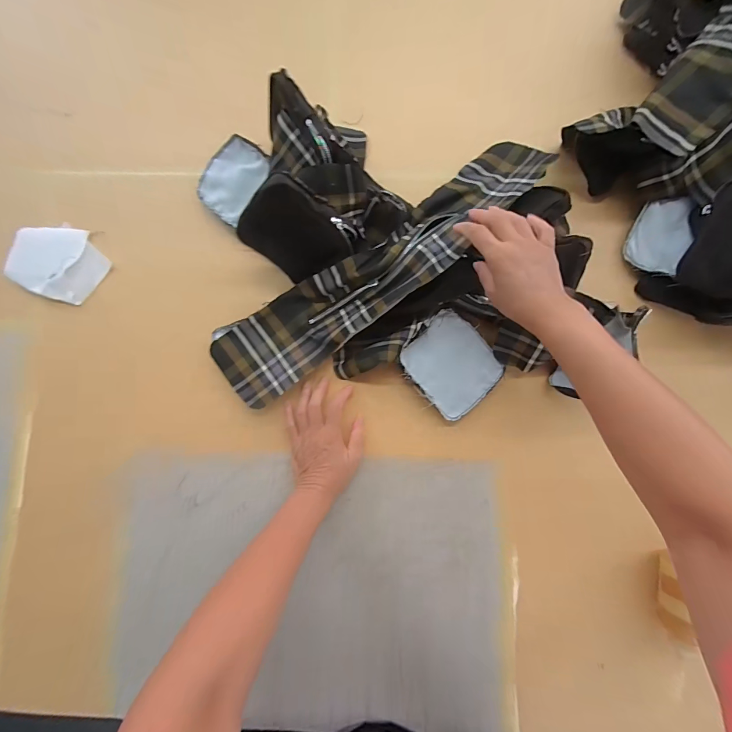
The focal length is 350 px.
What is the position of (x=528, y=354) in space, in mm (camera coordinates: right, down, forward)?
(221, -15, 467)

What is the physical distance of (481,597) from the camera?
474mm

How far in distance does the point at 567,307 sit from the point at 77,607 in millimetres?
807

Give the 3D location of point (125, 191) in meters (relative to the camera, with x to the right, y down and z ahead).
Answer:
(-0.378, -0.276, 0.561)

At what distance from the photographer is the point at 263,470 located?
504 mm

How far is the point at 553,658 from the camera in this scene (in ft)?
1.520

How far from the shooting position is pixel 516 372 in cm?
49.8

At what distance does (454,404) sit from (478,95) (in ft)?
1.924

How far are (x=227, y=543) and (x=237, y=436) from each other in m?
0.148

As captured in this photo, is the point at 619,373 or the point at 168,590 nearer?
the point at 619,373

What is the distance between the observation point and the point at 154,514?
0.505 metres

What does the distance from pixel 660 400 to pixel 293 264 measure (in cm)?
42.8

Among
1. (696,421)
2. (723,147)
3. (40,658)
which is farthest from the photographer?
(40,658)

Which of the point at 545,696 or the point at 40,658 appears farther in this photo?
the point at 40,658

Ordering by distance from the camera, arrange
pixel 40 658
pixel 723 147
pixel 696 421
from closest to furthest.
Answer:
1. pixel 696 421
2. pixel 723 147
3. pixel 40 658

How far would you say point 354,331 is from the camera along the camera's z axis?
18.36 inches

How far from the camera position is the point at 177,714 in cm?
22.6

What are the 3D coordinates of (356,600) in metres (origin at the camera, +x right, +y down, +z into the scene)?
(-0.013, 0.322, 0.476)

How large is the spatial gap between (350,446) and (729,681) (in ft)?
1.231

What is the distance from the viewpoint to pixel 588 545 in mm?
467

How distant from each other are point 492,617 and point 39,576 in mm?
650

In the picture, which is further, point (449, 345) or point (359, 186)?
point (449, 345)

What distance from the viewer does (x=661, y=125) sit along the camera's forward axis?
42.1 centimetres
